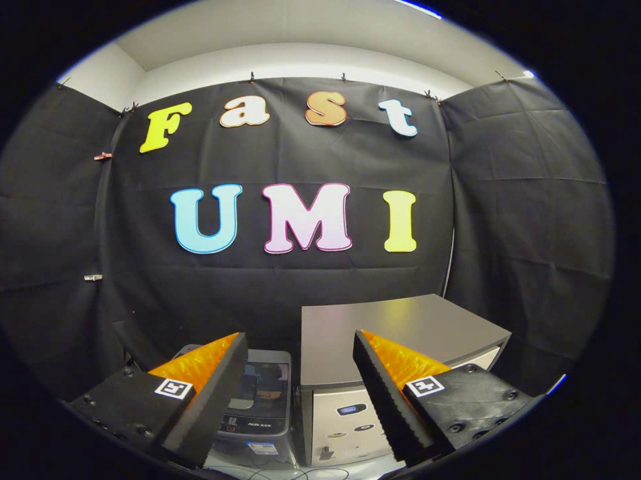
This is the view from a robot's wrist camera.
Q: The small grey top-loading washing machine at pixel x=259, y=400 closer than 30 inches to the lens?
[a] Yes [b] No
A: [a] Yes
Q: Which is closer: the larger grey box-shaped appliance at pixel x=396, y=326, the spot at pixel x=290, y=131?
[a] the larger grey box-shaped appliance at pixel x=396, y=326 [b] the spot at pixel x=290, y=131
A: [a] the larger grey box-shaped appliance at pixel x=396, y=326
Q: distance from camera to the spot at pixel x=346, y=140?
[a] 33.9 inches [b] 53.6 inches
A: [a] 33.9 inches
Q: Need to know the nearer one: the spot at pixel x=410, y=333 or the spot at pixel x=240, y=121.
[a] the spot at pixel x=240, y=121 [b] the spot at pixel x=410, y=333
A: [b] the spot at pixel x=410, y=333
Q: How far is the spot at pixel x=422, y=304 from where the picture was taken?
[a] 18.6 inches [b] 5.6 inches [c] 10.2 inches [d] 3.0 inches
A: [a] 18.6 inches
Q: the camera and the spot at pixel x=240, y=104 less than 21 inches apart?
[a] No [b] Yes
A: [a] No
Q: Give the 3D distance separating the small grey top-loading washing machine at pixel x=259, y=400 and the larger grey box-shaped appliance at pixel x=396, y=326.
[a] 21.7 inches [b] 32.3 inches [c] 14.5 inches
A: [c] 14.5 inches
Q: what is distance of the spot at pixel x=292, y=234 to the camera
[a] 33.7 inches [b] 18.5 inches
A: [a] 33.7 inches
